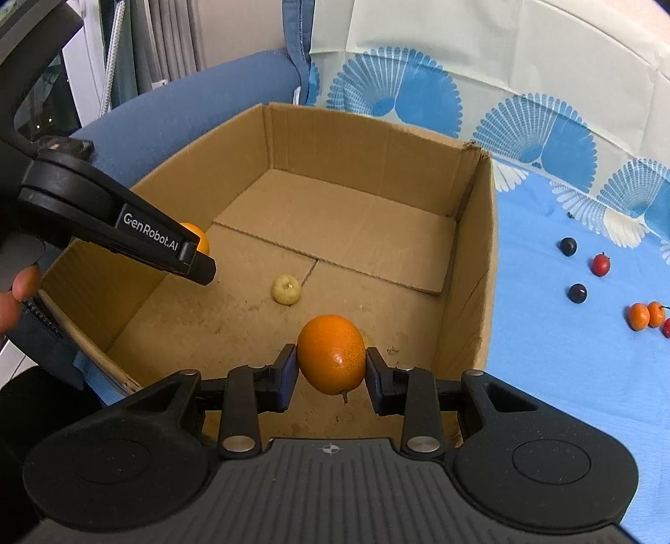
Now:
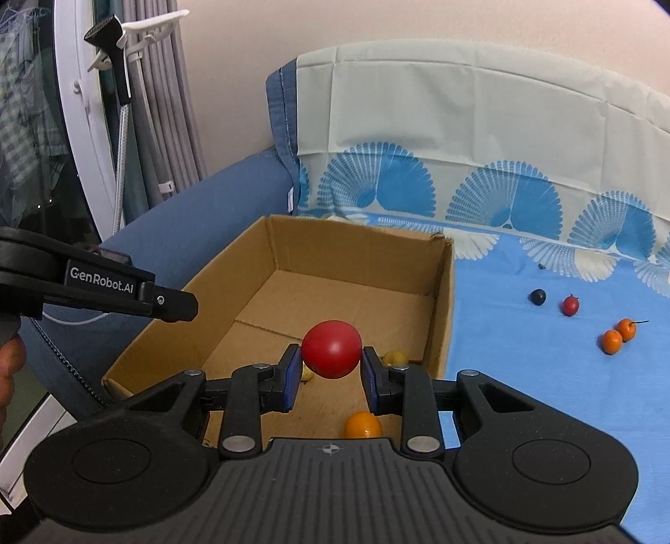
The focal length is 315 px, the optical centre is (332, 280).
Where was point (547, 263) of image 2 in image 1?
[576, 213]
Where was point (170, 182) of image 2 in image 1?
[164, 81]
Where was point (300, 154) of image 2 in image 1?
[312, 52]
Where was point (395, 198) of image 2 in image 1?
[416, 111]
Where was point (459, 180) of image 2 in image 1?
[491, 103]
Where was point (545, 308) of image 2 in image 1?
[573, 260]
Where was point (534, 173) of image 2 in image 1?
[573, 116]
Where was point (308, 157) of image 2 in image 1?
[321, 56]
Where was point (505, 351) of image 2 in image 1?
[530, 299]
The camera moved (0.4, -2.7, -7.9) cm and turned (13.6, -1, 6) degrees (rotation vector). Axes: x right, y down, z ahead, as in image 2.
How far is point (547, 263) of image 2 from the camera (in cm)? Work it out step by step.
In image 1: (576, 213)
Lens distortion: too large to triangulate
Estimated depth ≈ 50.9 cm
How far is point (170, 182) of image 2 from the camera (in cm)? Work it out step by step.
In image 1: (164, 81)
Lens distortion: too large to triangulate
Estimated depth ≈ 76.4 cm
